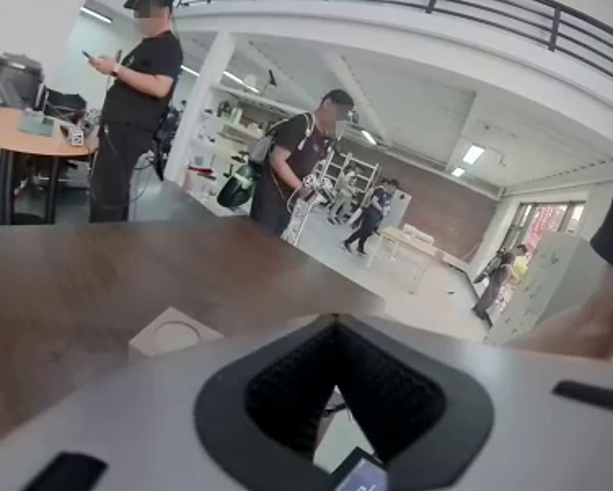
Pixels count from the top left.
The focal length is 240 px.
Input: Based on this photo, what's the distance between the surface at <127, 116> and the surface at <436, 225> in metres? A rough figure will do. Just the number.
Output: 5.3
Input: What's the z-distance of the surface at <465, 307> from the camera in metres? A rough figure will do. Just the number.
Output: 4.0
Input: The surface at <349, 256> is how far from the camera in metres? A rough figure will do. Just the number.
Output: 4.5
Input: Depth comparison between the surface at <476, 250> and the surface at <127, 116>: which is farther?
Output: surface at <476, 250>
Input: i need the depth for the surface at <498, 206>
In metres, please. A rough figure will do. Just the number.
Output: 4.2
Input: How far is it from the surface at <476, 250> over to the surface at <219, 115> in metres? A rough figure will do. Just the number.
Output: 5.4
